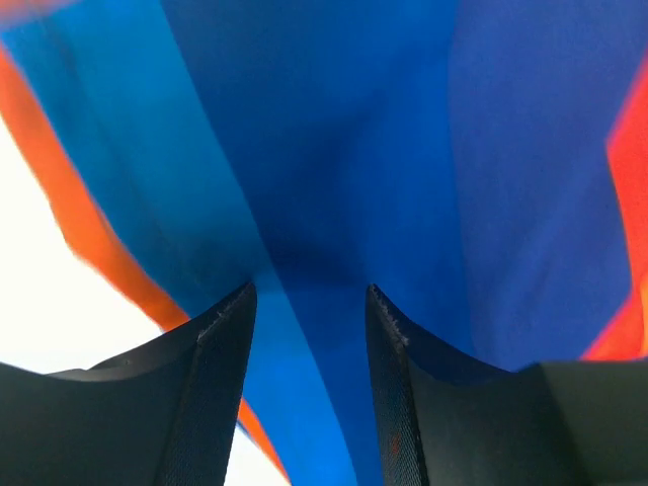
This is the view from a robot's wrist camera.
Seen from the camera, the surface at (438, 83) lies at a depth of 5.0 inches.
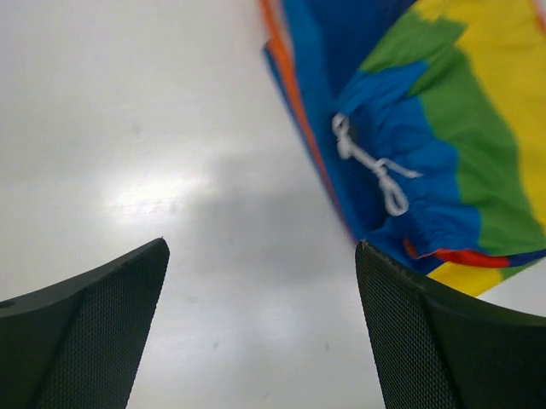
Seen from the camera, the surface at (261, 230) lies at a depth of 12.9 inches.
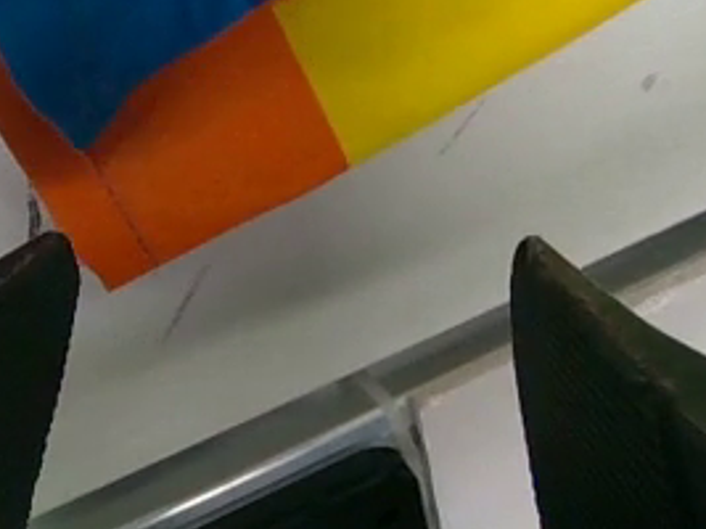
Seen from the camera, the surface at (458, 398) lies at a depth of 10.1 inches.
